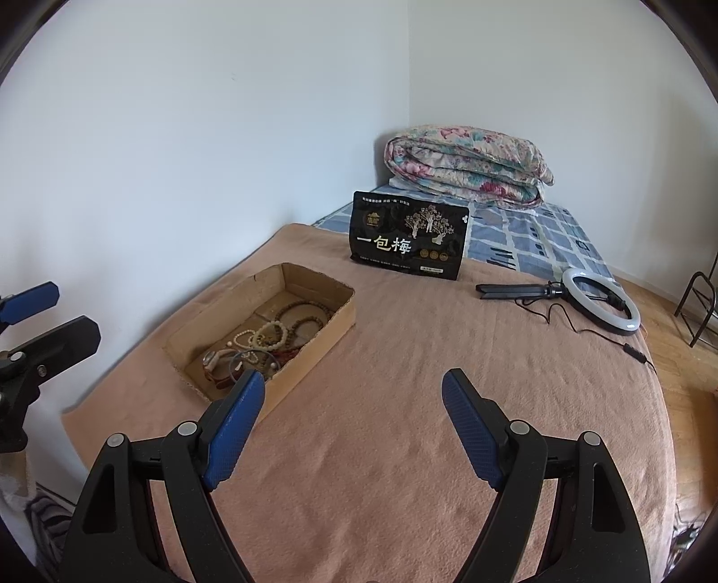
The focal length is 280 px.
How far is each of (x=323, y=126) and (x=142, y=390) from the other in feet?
2.732

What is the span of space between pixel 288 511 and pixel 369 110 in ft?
4.055

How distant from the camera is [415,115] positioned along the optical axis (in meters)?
1.327

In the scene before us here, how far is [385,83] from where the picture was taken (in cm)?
99.6

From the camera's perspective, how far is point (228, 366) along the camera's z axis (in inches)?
12.92

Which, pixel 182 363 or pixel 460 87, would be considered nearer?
pixel 182 363

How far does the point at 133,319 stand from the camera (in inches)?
15.31

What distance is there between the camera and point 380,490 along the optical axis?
23.3cm

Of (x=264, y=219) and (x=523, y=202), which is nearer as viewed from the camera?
(x=264, y=219)

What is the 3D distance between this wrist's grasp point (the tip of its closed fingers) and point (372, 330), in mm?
303

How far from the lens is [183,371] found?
0.346 meters

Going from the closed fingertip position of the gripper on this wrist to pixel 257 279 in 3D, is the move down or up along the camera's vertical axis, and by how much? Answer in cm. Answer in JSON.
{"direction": "up", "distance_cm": 6.9}

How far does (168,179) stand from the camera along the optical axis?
38.4cm

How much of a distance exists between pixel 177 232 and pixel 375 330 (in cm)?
41.1

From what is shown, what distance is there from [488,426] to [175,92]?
1.965ft

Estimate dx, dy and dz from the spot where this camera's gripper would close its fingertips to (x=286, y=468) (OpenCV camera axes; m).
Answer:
(-0.074, 0.150, 0.125)

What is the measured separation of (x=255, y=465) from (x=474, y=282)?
51.1cm

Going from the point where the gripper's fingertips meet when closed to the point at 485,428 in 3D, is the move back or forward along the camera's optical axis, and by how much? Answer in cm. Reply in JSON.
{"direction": "back", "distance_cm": 5.6}

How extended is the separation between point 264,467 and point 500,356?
14.16 inches

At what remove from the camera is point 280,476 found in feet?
0.808

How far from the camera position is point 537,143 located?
43.21 inches

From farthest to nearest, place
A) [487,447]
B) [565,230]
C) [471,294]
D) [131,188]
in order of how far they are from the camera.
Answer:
[565,230]
[471,294]
[131,188]
[487,447]

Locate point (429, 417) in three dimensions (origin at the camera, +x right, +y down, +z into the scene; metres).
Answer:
(0.092, 0.144, 0.304)

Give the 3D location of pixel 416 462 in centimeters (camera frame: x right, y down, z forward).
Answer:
(6.8, 17.9, 25.8)

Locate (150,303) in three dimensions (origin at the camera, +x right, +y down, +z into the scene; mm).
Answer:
(-384, 11, 420)

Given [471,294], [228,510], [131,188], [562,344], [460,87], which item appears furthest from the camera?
[460,87]

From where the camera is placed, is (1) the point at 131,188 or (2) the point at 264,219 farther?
(2) the point at 264,219
